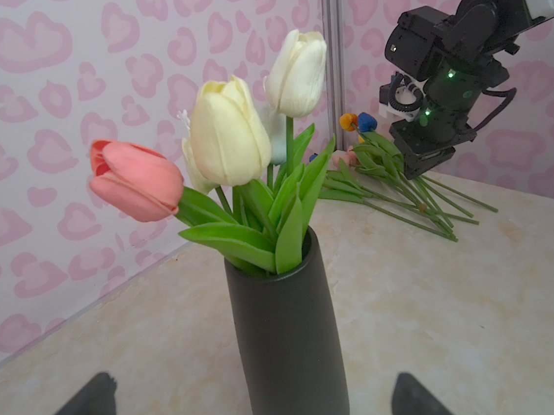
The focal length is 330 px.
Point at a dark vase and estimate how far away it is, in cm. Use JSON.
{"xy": [283, 310], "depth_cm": 22.5}
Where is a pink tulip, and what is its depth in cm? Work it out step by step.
Pixel: (139, 182)
Opposite edges: (93, 170), (181, 194)
Size in pixels = sqrt((181 - 93)^2 + (194 - 170)^2) = 91 px
Real size: about 4.2 cm
Distance from the camera = focal length * real size / size in pixels = 330 * 4.2 / 91 = 15.2 cm
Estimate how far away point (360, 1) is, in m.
0.711
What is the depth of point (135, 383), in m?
0.413
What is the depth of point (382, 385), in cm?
35.5
